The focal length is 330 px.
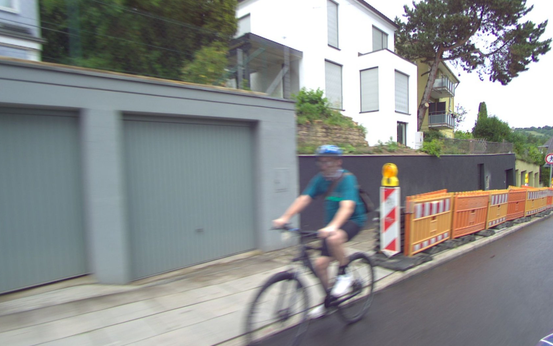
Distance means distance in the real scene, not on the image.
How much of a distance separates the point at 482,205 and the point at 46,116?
900 centimetres

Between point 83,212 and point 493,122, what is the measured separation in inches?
977

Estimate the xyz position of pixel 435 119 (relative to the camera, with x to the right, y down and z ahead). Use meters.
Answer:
(12.83, -4.13, 26.08)

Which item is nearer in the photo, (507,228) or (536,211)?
(507,228)

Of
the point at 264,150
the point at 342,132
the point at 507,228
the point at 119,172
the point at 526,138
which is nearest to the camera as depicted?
the point at 119,172

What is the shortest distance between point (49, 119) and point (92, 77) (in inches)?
29.6

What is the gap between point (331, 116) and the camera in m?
12.2

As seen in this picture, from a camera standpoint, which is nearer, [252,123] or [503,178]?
[252,123]

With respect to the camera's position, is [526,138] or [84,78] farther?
[526,138]

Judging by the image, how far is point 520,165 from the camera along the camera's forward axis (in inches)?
899

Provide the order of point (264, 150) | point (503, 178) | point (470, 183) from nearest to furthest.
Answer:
point (264, 150) → point (470, 183) → point (503, 178)

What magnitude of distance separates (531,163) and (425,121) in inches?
370

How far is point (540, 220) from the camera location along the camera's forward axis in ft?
38.4

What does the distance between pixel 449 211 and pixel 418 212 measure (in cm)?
165

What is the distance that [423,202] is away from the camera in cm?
579

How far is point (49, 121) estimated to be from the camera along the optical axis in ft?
14.3

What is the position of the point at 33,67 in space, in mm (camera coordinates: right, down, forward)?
(-2903, -1208, 4046)

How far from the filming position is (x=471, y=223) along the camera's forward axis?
752 cm

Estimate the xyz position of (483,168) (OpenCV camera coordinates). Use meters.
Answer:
(9.79, -0.22, 15.13)

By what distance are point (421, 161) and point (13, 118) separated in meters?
10.1

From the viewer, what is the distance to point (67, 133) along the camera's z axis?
4503 millimetres

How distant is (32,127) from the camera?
428 cm

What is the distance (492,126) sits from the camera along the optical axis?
22.0 metres
